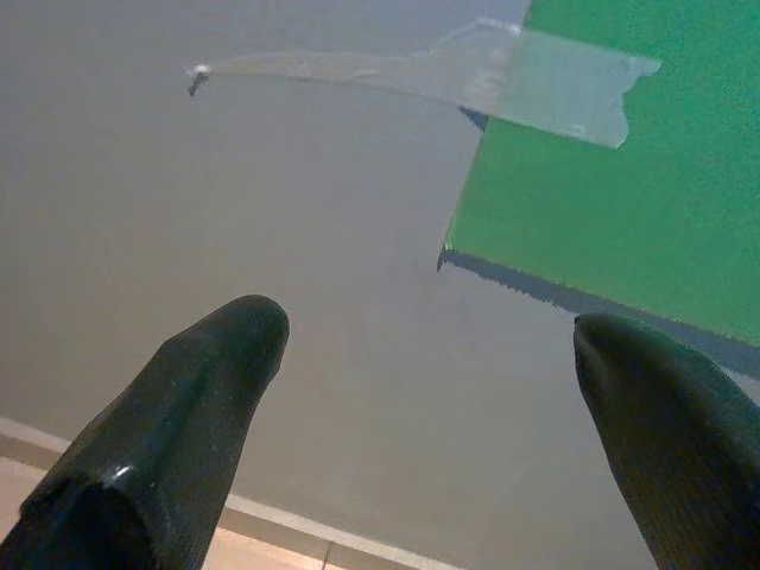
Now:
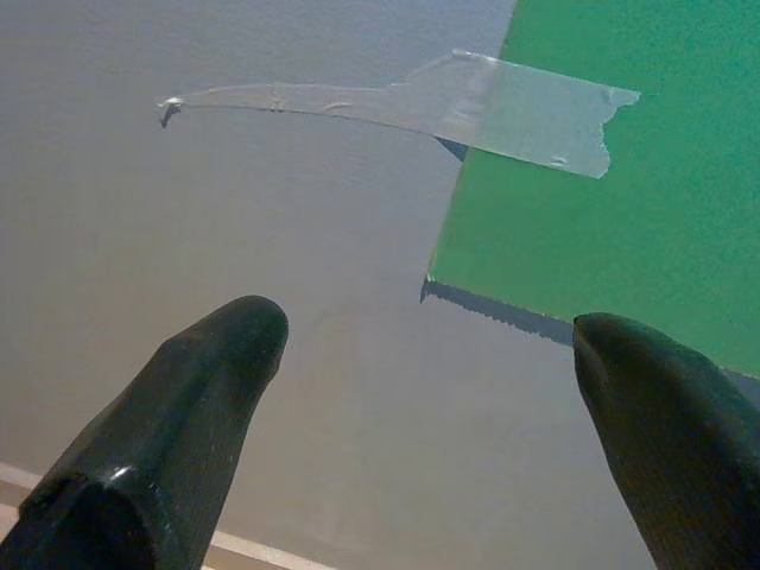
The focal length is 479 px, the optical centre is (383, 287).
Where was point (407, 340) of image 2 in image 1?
[423, 308]
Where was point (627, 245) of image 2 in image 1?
[642, 215]
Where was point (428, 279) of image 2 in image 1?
[445, 248]
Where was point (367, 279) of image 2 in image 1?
[386, 247]
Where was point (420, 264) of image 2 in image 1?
[439, 232]
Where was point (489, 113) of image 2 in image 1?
[512, 82]
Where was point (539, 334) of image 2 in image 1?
[552, 302]
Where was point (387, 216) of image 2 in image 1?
[408, 185]
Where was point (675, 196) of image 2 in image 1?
[691, 167]
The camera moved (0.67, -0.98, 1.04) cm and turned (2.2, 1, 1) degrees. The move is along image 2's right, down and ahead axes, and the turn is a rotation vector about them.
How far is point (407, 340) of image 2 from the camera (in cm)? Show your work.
Same point in image 1: (423, 308)
Lens distortion: small
Without the rotation = (423, 308) rotated by (-2.2, -1, -1) degrees = (415, 326)
Shift in y = 326 - 340 = -14 px
Pixels from centre = 326 - 287 = 39 px
Depth = (focal length × move down - pixels from centre × move ahead) / shift = (479 × (-0.98) - 39 × 1.04) / (-14) = (-469.42 - 40.56) / (-14) = -509.98 / (-14) = 36.4 cm
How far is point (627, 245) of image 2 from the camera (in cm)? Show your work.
Same point in image 1: (642, 215)
Lens distortion: small
Without the rotation = (642, 215) rotated by (-2.2, -1, -1) degrees = (629, 230)
Shift in y = 230 - 245 = -15 px
Pixels from centre = 230 - 287 = -57 px
Depth = (focal length × move down - pixels from centre × move ahead) / shift = (479 × (-0.98) - (-57) × 1.04) / (-15) = (-469.42 - (-59.28)) / (-15) = -410.14 / (-15) = 27.3 cm
